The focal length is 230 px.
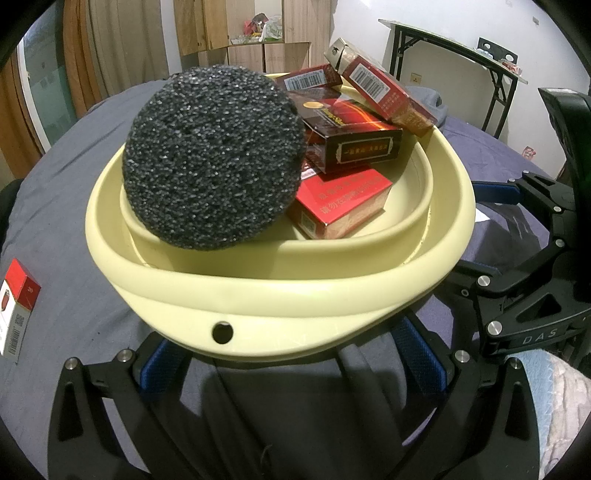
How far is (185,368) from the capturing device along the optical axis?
0.272 ft

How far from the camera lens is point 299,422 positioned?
73 mm

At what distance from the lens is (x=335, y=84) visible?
142 mm

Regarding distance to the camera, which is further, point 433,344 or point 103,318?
point 103,318

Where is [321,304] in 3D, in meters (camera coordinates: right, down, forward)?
(0.008, 0.015, 0.056)

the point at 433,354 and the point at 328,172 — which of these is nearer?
the point at 433,354

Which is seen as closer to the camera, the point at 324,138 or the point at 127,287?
the point at 127,287

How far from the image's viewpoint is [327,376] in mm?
84

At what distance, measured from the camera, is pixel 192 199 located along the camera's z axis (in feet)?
0.205

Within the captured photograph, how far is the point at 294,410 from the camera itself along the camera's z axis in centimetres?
7.6

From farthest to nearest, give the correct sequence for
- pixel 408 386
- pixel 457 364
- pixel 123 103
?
1. pixel 123 103
2. pixel 408 386
3. pixel 457 364

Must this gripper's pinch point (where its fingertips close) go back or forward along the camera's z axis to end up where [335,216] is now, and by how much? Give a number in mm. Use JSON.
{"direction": "back", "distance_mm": 32}

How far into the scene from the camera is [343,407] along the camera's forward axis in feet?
0.248

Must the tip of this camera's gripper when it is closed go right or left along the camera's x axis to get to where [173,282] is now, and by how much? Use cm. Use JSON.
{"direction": "left", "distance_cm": 3.3}

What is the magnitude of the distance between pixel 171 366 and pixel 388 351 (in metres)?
0.094

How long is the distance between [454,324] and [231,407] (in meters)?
0.122

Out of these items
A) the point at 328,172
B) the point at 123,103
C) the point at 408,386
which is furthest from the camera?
the point at 123,103

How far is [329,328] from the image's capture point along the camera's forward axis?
56mm

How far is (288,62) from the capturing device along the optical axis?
4.179ft

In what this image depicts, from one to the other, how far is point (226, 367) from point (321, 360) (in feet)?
0.132

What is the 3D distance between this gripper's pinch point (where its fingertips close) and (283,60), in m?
1.821

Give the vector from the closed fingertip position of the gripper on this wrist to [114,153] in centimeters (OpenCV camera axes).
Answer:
(-20.8, -14.6, 6.0)

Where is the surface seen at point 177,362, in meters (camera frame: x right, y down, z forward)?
(-0.048, 0.049, 0.078)

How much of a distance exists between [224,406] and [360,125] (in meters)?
0.153

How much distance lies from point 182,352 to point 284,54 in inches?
72.85

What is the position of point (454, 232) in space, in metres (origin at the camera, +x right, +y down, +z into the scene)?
(0.067, -0.006, 0.075)
